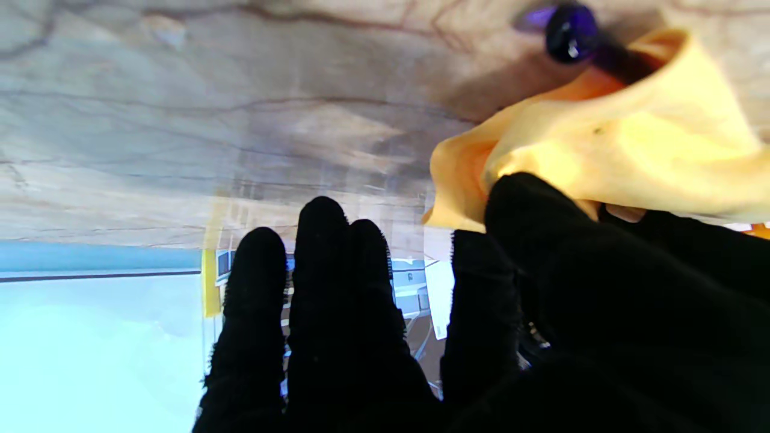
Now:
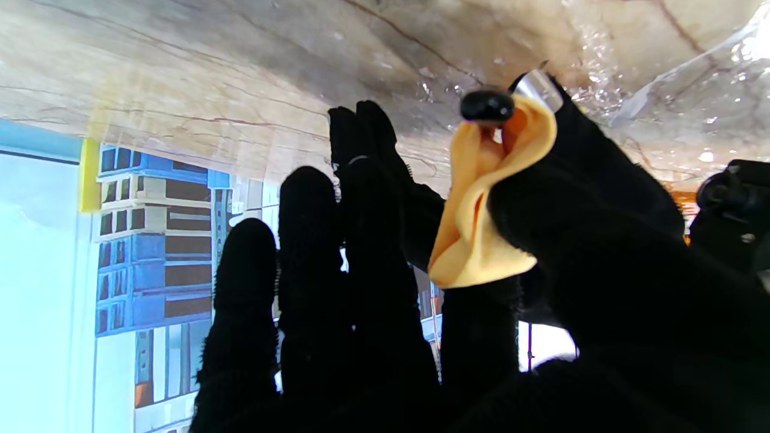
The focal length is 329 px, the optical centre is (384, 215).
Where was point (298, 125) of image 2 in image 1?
[395, 218]
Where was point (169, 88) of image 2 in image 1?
[273, 210]
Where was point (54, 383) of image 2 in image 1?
out of view
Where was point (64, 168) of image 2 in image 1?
[187, 279]
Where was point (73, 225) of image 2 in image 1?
[200, 332]
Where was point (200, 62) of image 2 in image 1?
[302, 190]
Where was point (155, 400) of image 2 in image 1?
out of view
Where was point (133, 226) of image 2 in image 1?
hidden
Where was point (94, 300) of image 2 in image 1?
hidden
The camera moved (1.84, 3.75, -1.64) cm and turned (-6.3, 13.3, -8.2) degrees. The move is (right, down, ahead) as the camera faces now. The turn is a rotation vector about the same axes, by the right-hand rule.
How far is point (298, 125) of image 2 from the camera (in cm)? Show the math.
In image 1: (395, 218)
Lens distortion: small
Without the rotation = (395, 218) rotated by (6.3, -13.3, 8.2) degrees = (320, 177)
Parallax in y = 177 - 125 = 52 px
Pixels from centre = 177 - 215 = -38 px
Depth = (focal length * move down - pixels from centre * move ahead) / parallax = (329 * 3.75 - (-38) * (-1.64)) / 52 = (1233.75 - 62.32) / 52 = 1171.43 / 52 = 22.5 cm
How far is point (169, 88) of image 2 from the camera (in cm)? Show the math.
In image 1: (273, 210)
Lens distortion: small
Without the rotation = (273, 210) rotated by (6.3, -13.3, 8.2) degrees = (182, 147)
Parallax in y = 147 - 88 = 59 px
Pixels from centre = 147 - 215 = -68 px
Depth = (focal length * move down - pixels from centre * move ahead) / parallax = (329 * 3.75 - (-68) * (-1.64)) / 59 = (1233.75 - 111.52) / 59 = 1122.23 / 59 = 19.0 cm
